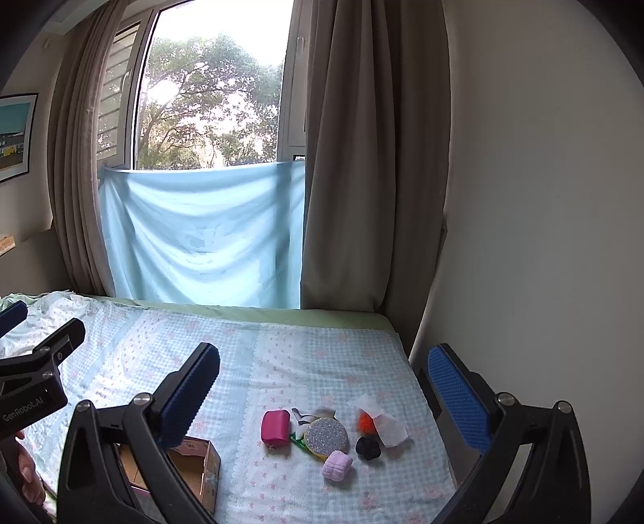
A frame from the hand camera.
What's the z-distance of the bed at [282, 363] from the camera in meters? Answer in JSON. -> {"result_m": 0.75}
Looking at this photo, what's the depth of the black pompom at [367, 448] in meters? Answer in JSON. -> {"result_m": 0.46}
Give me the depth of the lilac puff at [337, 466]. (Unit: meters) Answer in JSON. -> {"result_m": 0.41}
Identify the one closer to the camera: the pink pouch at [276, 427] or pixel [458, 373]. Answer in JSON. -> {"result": "pixel [458, 373]"}
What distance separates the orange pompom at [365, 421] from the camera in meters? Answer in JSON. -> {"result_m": 0.51}
